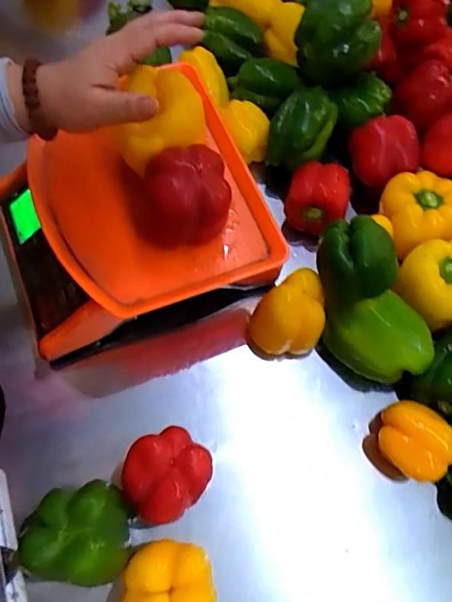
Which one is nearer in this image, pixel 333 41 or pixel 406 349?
pixel 406 349

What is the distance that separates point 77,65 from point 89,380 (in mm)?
377

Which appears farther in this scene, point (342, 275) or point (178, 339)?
point (178, 339)

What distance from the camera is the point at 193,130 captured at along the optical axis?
457 mm

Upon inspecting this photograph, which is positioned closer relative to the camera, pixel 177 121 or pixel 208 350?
pixel 177 121

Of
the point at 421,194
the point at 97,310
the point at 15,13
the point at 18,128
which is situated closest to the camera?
the point at 18,128

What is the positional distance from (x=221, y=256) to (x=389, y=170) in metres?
0.290

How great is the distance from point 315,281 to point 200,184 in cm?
17.7

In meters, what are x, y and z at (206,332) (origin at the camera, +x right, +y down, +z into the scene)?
(-0.026, 0.040, 0.623)

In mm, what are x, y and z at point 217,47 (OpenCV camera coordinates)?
(-13, -368, 708)

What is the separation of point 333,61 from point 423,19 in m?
0.155

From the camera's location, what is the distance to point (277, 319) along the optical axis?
53.2cm

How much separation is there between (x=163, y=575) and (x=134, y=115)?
395 mm

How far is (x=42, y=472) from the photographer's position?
585 millimetres

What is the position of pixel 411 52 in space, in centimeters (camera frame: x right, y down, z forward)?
(26.5, -35.6, 70.7)

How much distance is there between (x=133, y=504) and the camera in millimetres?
454

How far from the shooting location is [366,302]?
52.5 centimetres

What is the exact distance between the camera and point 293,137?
60.4cm

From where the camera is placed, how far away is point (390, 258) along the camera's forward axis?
1.624ft

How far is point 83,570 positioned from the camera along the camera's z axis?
392 mm

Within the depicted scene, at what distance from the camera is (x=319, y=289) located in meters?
0.531

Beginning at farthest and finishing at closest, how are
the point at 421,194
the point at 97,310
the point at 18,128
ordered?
the point at 421,194
the point at 97,310
the point at 18,128

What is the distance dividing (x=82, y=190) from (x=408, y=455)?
43.8cm
